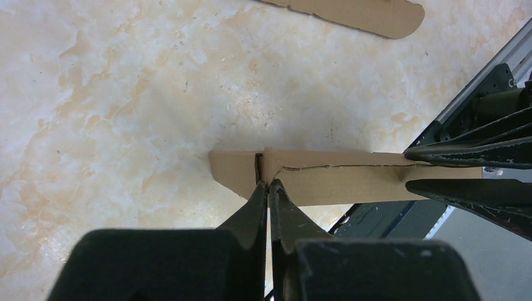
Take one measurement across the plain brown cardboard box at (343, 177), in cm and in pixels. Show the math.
True span ≈ 3.1 cm
Endpoints: (343, 203), (345, 152)
Apparent span = √((345 − 343)² + (203 − 152)²) = 51 px
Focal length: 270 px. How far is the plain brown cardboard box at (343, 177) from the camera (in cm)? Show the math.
Distance from the camera = focal length × true span ÷ apparent span = 270 × 3.1 ÷ 51 = 16.4 cm
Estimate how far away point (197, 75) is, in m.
0.264
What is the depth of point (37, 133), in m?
0.218
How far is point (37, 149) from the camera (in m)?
0.218
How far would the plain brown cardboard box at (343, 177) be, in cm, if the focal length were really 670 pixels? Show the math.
Distance from the camera = focal length × true span ÷ apparent span = 670 × 3.1 ÷ 51 = 40.7 cm
